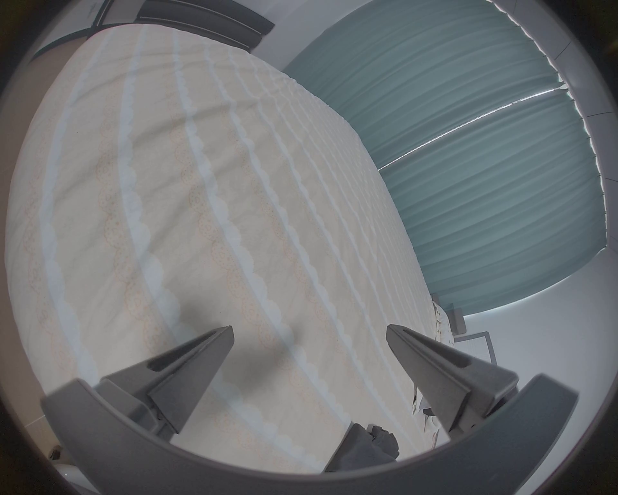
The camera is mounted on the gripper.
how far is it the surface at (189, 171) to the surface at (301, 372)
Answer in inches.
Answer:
Roughly 9.3 in.
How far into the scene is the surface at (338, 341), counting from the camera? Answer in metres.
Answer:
Estimated at 0.210 m.
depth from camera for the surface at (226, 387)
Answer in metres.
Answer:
That's 0.100 m.
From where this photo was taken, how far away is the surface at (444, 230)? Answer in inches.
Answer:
47.6 in or so.
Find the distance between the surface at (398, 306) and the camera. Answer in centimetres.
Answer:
I'd estimate 44.4 cm.
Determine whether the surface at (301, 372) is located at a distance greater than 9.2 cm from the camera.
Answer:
yes
